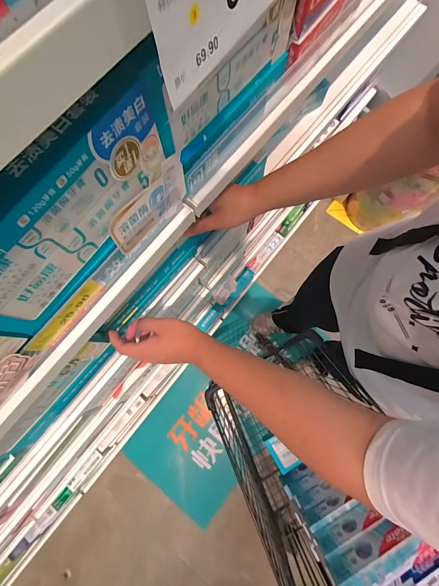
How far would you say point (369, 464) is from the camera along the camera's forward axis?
26.8 cm

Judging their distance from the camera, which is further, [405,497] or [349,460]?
[349,460]

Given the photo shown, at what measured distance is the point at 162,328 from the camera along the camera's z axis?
1.376 feet

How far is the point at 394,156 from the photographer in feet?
1.110

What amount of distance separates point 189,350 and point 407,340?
0.297 m

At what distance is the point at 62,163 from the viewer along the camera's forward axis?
18.7 centimetres

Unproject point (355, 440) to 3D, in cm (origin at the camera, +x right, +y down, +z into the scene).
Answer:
(14.2, 15.4, 28.5)

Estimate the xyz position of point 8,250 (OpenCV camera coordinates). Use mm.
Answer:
(-147, -30, 190)

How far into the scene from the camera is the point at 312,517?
2.208 ft

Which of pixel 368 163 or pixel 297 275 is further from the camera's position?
pixel 297 275

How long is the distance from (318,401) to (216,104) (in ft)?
1.153

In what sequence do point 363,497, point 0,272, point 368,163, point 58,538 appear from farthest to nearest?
point 58,538
point 368,163
point 363,497
point 0,272

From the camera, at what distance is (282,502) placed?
0.886 meters

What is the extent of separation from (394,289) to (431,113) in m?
0.203

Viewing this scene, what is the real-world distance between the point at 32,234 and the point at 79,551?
64.18 inches

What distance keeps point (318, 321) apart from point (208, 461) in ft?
2.643

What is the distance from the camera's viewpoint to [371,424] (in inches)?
11.42

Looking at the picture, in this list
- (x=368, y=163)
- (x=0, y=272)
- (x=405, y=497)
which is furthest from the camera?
(x=368, y=163)

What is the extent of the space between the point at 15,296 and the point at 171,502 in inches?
56.58

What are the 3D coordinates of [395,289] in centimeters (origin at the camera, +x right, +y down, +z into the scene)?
(23.2, -0.5, 36.1)

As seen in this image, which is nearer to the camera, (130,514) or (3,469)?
(3,469)

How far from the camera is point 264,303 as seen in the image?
1432 mm

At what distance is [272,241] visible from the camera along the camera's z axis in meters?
1.177
